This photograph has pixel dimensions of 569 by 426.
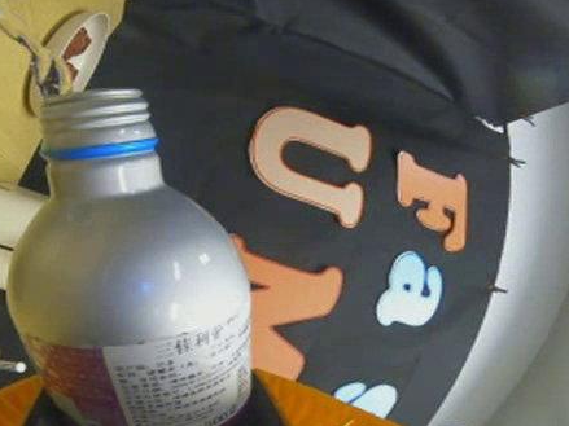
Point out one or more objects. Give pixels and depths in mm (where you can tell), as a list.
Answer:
- bottle (134, 288): 85 mm
- blue ring (101, 149)

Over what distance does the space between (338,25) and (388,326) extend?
0.799 metres

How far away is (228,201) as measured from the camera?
33.59 inches

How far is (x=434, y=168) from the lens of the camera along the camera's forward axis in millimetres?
1069

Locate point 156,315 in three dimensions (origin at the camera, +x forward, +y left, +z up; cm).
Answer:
(8.6, 2.7, -2.6)

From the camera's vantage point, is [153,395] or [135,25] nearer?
[153,395]

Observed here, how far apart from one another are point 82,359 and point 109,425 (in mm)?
30

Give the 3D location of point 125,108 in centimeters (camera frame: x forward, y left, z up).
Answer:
(9.3, 3.6, 2.9)

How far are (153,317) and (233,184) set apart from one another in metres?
0.784

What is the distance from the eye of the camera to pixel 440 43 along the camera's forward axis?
93.6 centimetres

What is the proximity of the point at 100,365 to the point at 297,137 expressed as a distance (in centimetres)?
87.0

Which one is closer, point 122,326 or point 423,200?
point 122,326

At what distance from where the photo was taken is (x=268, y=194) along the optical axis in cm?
88.6

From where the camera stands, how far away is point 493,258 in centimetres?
114.9

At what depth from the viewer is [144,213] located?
0.305ft

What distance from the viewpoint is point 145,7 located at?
0.773 meters

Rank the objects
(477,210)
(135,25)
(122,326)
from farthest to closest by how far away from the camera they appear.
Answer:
(477,210) → (135,25) → (122,326)

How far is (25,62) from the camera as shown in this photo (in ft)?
1.302
